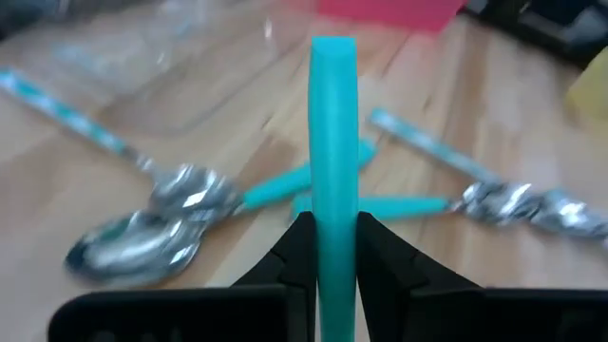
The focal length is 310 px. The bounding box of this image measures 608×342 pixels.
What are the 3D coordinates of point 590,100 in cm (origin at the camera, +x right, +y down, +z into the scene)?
(36.9, -9.6, 39.7)

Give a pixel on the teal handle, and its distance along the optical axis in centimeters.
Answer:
(332,171), 9.1 centimeters

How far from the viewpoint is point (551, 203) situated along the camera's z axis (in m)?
0.241

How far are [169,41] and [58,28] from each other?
8.0 cm

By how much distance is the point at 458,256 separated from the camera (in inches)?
8.05

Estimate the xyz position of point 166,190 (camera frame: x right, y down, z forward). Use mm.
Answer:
(-80, 9, 174)

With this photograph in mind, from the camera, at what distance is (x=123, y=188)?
0.173 meters

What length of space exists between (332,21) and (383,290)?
373 millimetres

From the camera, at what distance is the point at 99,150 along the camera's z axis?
0.184m

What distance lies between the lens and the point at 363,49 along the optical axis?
13.86 inches

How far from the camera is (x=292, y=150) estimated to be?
22.6cm

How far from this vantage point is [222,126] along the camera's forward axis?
8.75 inches

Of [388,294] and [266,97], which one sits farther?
[266,97]

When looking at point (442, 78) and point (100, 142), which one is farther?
point (442, 78)

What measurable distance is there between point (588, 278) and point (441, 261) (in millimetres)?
122

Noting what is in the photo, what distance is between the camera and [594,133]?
37.2cm

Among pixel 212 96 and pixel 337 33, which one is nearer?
pixel 212 96

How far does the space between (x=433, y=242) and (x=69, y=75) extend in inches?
10.91
